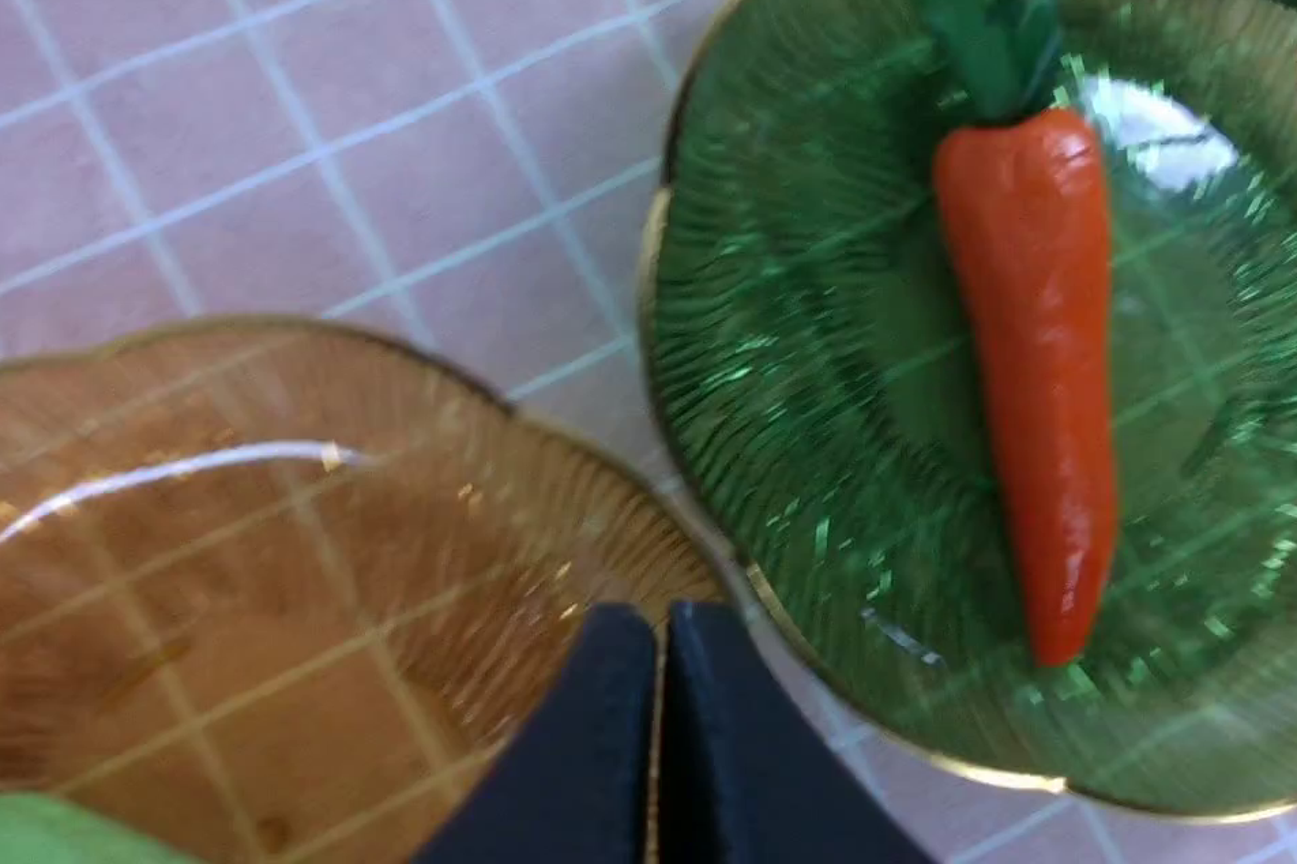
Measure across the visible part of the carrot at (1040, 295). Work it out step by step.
True size ≈ 3.6 cm
Opposite edges: (966, 311), (1110, 282)
Size in the image = √((1110 − 966)² + (311 − 282)²) = 147 px
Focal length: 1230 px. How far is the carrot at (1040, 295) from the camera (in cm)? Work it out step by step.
Depth = focal length × true size ÷ size in the image = 1230 × 3.6 ÷ 147 = 30.1 cm
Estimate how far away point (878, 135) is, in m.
0.331
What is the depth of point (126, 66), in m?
0.315
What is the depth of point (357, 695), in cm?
30.4
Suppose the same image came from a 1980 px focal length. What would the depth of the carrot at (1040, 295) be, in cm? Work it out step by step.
Depth = focal length × true size ÷ size in the image = 1980 × 3.6 ÷ 147 = 48.5 cm
